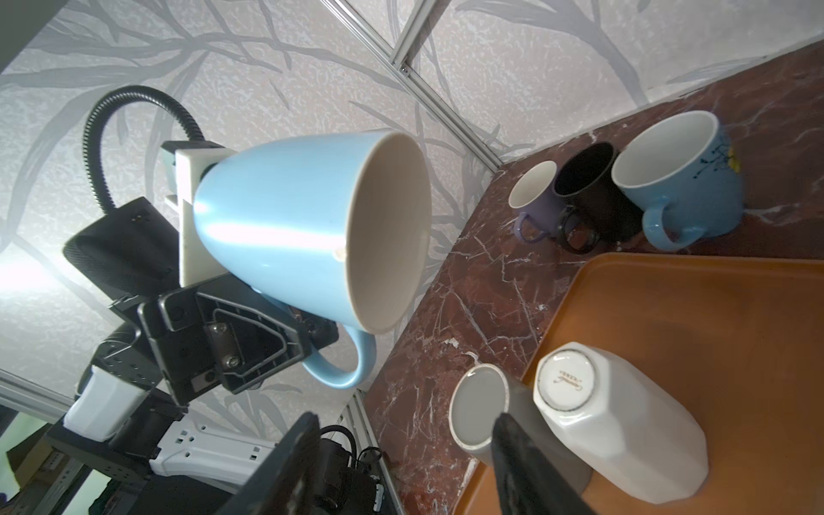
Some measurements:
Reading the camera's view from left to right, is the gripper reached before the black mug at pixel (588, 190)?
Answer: Yes.
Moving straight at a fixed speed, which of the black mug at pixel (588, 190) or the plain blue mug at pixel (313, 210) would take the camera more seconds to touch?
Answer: The black mug.
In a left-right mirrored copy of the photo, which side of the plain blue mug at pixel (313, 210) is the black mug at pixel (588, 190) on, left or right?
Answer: Left.
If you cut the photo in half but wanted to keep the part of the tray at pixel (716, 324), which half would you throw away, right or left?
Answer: Left.
